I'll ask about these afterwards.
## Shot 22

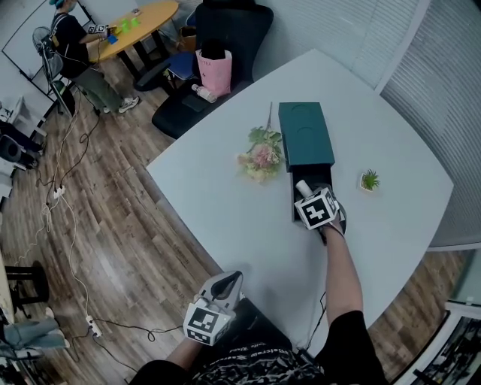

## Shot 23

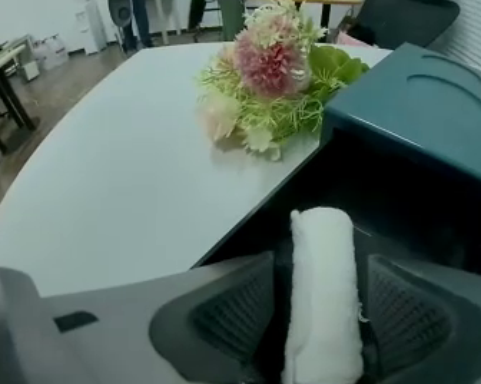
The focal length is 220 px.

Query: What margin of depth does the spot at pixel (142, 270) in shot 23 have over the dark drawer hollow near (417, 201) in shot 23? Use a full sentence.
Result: The additional distance from the camera to the spot at pixel (142, 270) in shot 23, beyond the dark drawer hollow near (417, 201) in shot 23, is 4.3 cm.
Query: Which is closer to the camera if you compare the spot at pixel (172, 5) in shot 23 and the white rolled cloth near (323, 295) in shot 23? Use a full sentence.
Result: Of the spot at pixel (172, 5) in shot 23 and the white rolled cloth near (323, 295) in shot 23, the lower depth value goes to the white rolled cloth near (323, 295) in shot 23.
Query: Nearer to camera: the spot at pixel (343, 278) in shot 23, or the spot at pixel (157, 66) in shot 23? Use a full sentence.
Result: Of the two, the spot at pixel (343, 278) in shot 23 and the spot at pixel (157, 66) in shot 23, the one nearest the camera is the spot at pixel (343, 278) in shot 23.
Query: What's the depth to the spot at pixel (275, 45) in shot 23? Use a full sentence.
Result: Measured from the camera, the spot at pixel (275, 45) in shot 23 is 13.2 cm away.
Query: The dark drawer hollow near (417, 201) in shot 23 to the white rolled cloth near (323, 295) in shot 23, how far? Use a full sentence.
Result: As the crow flies, the dark drawer hollow near (417, 201) in shot 23 to the white rolled cloth near (323, 295) in shot 23 is 8.9 cm.
